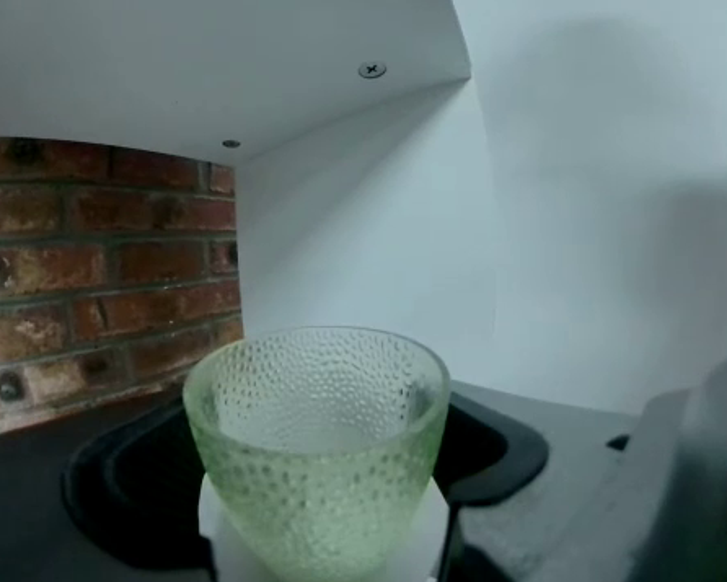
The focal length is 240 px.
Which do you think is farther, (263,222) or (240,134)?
(263,222)

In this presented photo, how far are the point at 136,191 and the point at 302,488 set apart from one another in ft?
1.033

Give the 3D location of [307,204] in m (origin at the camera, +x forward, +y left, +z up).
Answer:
(0.176, 0.041, 0.066)

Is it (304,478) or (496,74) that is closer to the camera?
(304,478)

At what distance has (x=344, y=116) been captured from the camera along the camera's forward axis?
0.483 feet

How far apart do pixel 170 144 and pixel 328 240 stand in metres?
0.152

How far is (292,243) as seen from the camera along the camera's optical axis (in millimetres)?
189

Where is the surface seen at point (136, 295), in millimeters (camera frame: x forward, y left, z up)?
(201, 248, -11)

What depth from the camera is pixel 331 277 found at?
6.99 inches

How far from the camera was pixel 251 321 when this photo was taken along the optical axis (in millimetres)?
230

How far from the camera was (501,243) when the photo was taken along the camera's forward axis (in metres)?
0.133

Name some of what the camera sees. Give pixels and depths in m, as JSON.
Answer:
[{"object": "cup", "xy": [317, 442], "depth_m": 0.110}, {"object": "brick back wall", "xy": [82, 263], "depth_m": 0.146}]

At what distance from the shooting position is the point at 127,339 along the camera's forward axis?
0.194 metres

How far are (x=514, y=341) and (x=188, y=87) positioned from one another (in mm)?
232

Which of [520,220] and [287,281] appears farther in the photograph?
[287,281]

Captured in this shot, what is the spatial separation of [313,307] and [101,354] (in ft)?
0.788

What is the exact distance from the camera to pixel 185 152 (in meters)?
0.155

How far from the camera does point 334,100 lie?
0.126 meters
